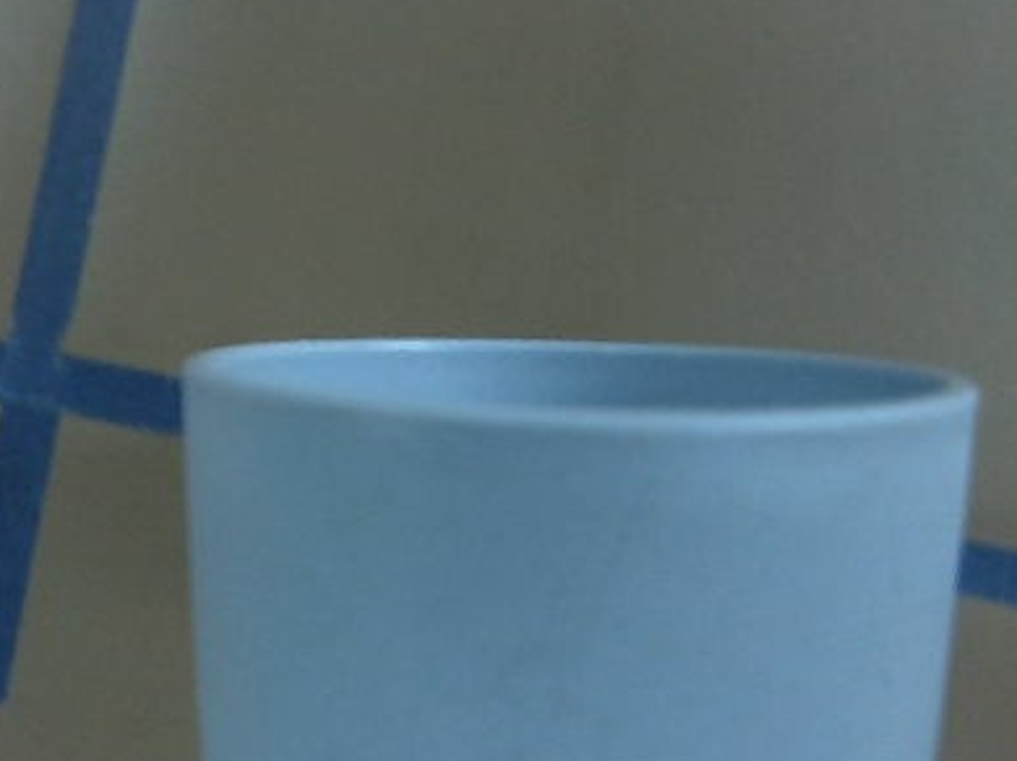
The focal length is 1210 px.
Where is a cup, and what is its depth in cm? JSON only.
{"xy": [572, 624], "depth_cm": 10.0}
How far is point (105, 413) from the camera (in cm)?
20.6
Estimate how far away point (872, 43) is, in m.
0.218
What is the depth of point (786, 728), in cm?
11.1
